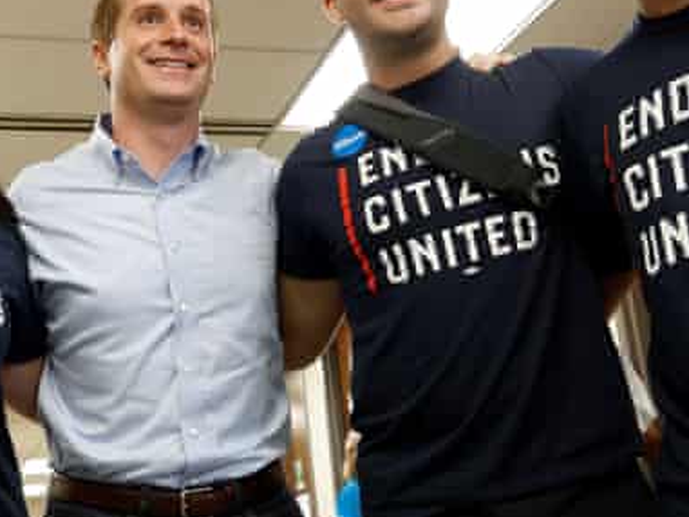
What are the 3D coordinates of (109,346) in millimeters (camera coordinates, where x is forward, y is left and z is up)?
(1524, 398, -150)

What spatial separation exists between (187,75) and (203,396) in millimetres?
612

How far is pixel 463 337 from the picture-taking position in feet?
4.57

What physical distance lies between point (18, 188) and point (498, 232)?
890mm

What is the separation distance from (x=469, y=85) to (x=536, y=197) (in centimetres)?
27

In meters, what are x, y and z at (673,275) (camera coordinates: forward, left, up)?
(1.23, -0.40, -0.02)

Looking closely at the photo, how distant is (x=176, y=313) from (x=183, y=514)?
330mm

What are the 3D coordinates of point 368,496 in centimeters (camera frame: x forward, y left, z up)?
(145, -3, -37)

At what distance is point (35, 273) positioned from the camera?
1.57m

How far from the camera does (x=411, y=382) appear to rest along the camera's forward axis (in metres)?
1.41

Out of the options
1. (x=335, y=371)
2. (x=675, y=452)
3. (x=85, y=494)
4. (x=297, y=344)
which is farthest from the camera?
(x=335, y=371)

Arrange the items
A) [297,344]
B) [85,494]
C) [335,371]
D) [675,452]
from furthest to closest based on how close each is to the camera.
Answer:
1. [335,371]
2. [297,344]
3. [85,494]
4. [675,452]

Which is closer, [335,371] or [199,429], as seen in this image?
[199,429]

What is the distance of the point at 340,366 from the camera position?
675cm

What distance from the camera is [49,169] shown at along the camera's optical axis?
1.72 meters

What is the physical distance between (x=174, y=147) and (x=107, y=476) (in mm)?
655

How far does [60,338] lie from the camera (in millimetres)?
1557

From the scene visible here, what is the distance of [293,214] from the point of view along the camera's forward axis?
63.8 inches

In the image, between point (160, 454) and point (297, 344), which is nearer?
point (160, 454)

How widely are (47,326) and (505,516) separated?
819 millimetres

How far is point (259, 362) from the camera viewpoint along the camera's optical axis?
1.60 m

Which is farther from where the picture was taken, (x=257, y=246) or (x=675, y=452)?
(x=257, y=246)

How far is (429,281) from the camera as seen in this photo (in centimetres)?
143
